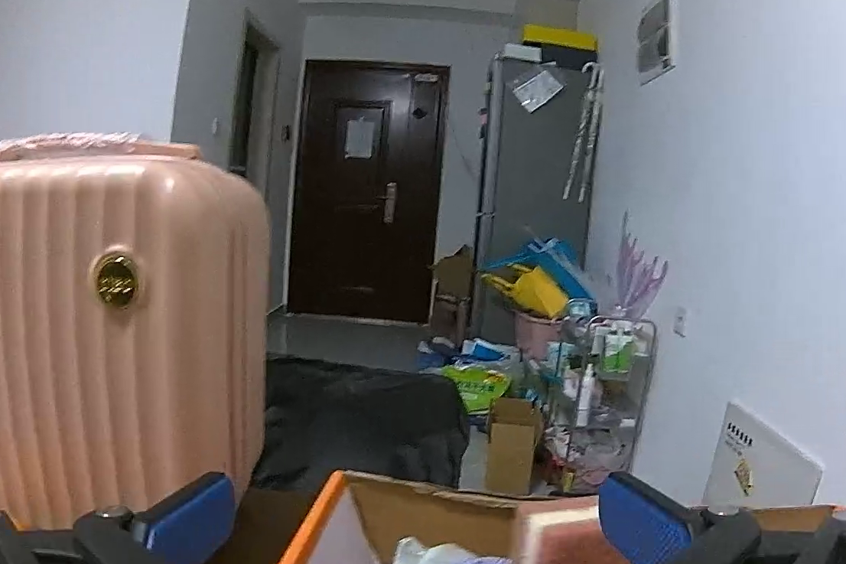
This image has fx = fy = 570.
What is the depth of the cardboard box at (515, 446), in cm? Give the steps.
True size ≈ 16.9 cm
Edge pixels: (488, 445), (536, 448)
Size in pixels = √((536 - 488)² + (448 - 445)²) = 48 px
Depth = focal length × true size / size in pixels = 570 × 16.9 / 48 = 200.7 cm
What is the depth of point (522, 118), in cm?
268.5
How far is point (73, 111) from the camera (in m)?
2.214
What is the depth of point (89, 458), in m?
0.270
